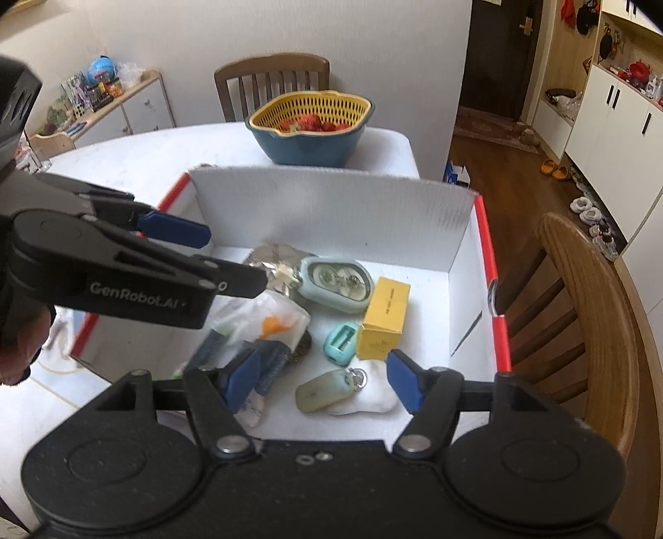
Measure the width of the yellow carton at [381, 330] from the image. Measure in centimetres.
I'd estimate 3.1 centimetres.
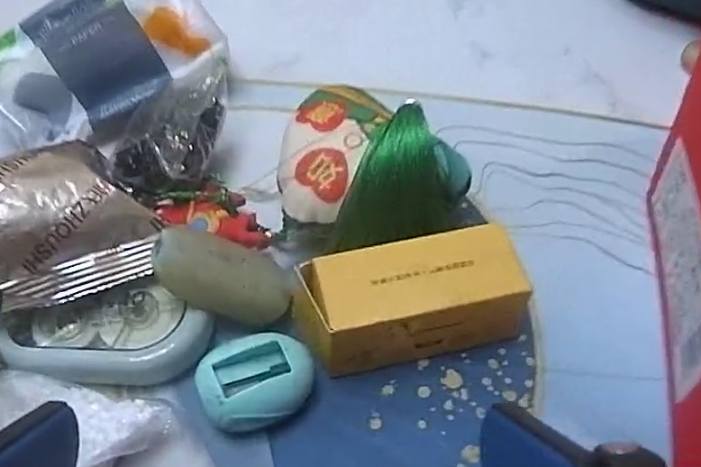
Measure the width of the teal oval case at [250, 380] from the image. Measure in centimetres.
I'd estimate 3.9 centimetres.
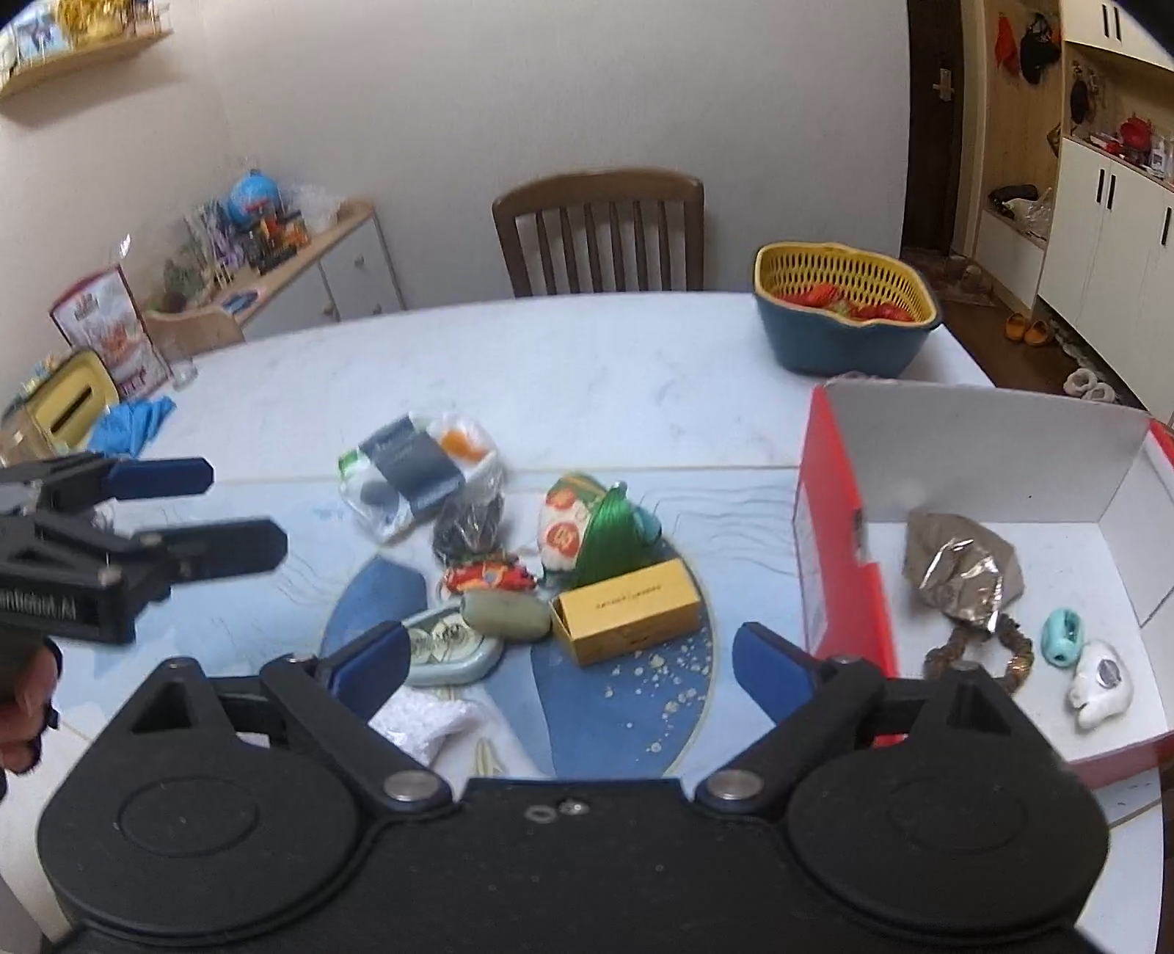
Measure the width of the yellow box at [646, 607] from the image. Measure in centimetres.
I'd estimate 4.2 centimetres.
